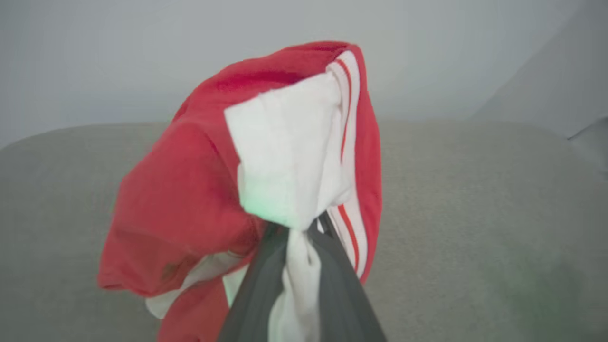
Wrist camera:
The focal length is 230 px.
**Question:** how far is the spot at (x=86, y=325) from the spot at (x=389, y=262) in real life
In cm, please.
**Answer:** about 29.0 centimeters

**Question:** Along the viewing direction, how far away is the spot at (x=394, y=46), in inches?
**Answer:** about 17.0 inches

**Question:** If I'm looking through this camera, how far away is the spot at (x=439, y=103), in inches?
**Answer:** about 23.2 inches

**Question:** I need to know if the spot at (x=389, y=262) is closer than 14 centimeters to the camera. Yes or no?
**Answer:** no

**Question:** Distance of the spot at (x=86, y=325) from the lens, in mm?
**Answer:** about 180 millimeters

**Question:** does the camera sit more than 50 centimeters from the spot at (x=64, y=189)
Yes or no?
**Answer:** no

